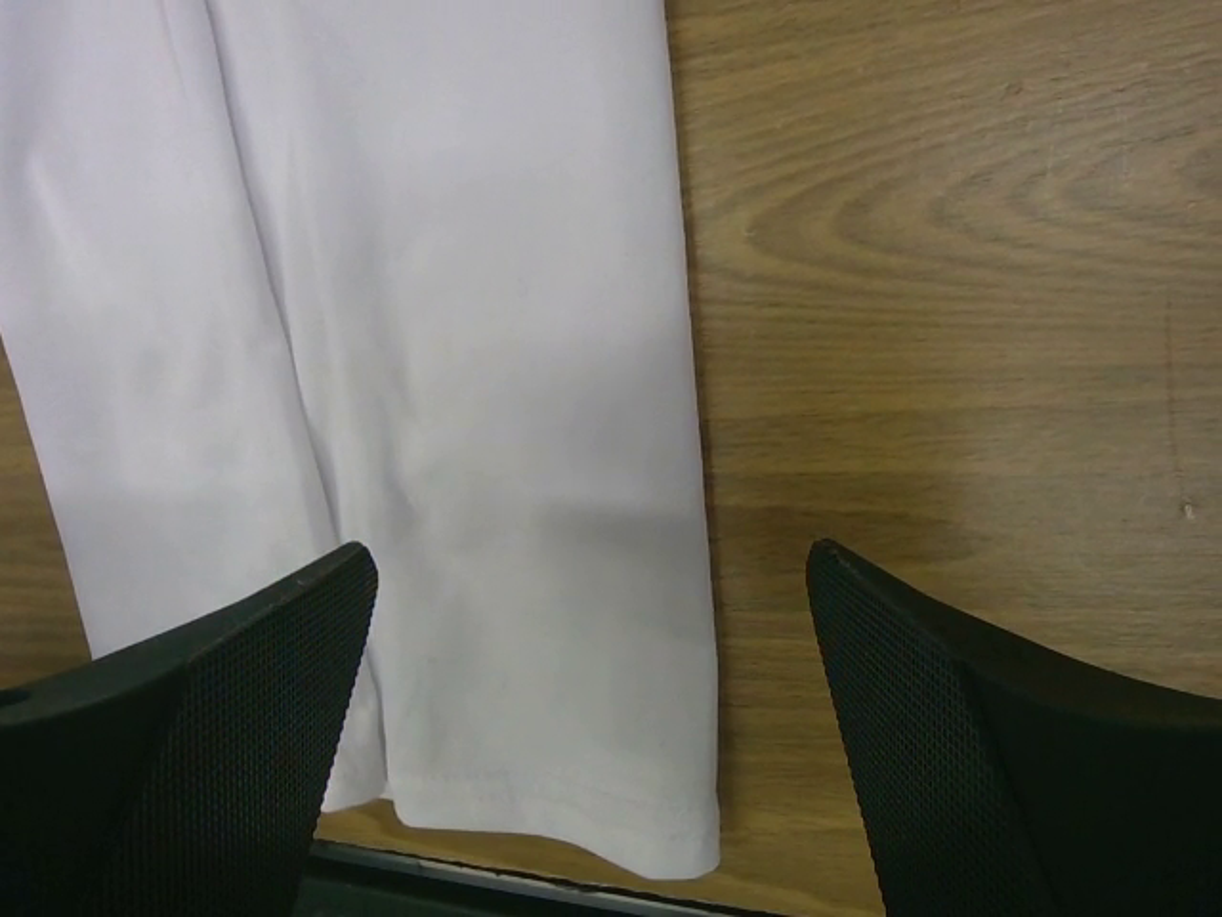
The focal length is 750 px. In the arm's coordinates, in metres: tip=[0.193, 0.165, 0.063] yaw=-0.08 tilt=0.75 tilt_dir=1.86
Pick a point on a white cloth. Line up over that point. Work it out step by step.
White cloth: at (340, 258)
Going straight down, the gripper lands at: (653, 505)
Gap right in the image ≈ -0.088 m
Gap up in the image ≈ 0.065 m
Image right, in the arm's axes = (cos(yaw), sin(yaw)) = (cos(-0.08), sin(-0.08)) = (0.997, -0.080)
Image up, in the arm's axes = (-sin(yaw), cos(yaw)) = (0.080, 0.997)
Move = gap right × image right + gap up × image up = -0.088 × (0.997, -0.080) + 0.065 × (0.080, 0.997) = (-0.083, 0.072) m
Target = tip + move = (0.193, 0.165) + (-0.083, 0.072) = (0.110, 0.237) m
Distance to move = √((-0.083)² + 0.072²) = 0.110 m
Already lined up (within 0.02 m)? 0.110 ≥ 0.02, so no
